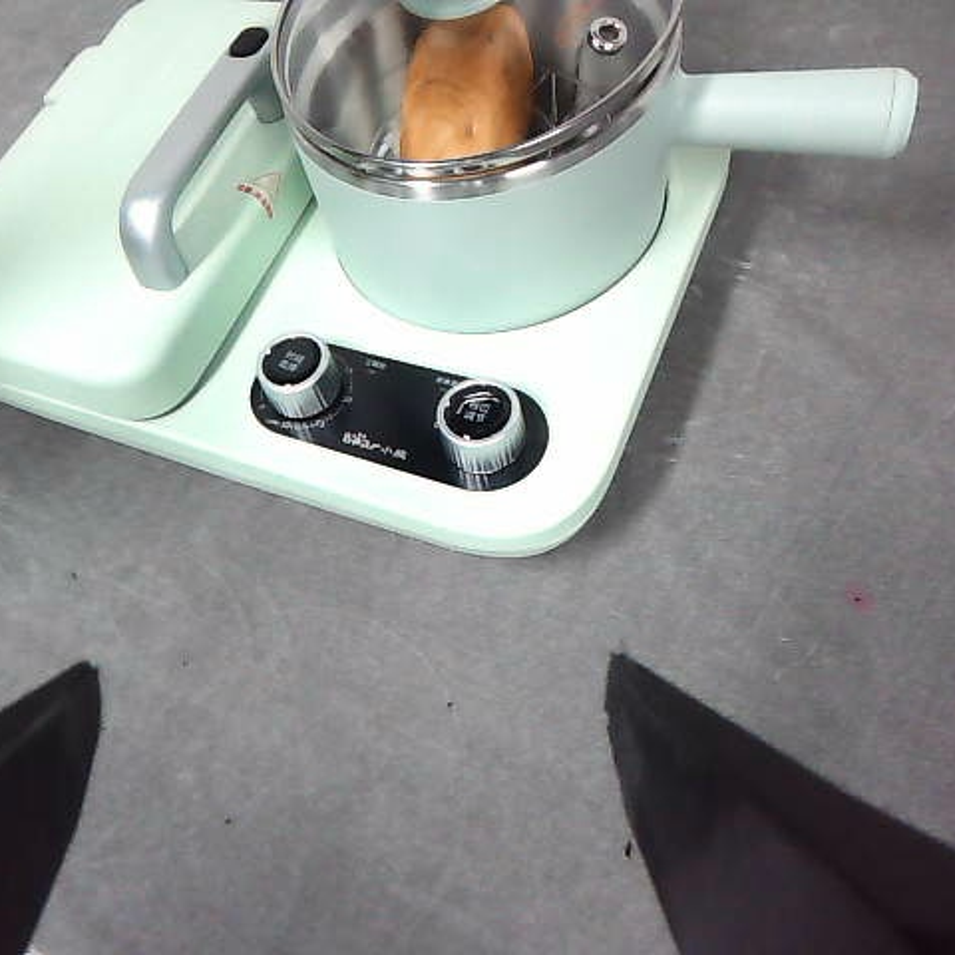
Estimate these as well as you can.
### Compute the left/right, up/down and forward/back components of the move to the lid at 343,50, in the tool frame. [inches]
0.2 inches left, 4.0 inches up and 12.2 inches forward

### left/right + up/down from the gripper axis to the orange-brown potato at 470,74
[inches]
1.8 inches right and 3.6 inches up

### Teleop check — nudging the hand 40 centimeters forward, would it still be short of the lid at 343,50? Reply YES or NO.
NO

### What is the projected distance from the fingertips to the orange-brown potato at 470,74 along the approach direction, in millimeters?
275 millimeters

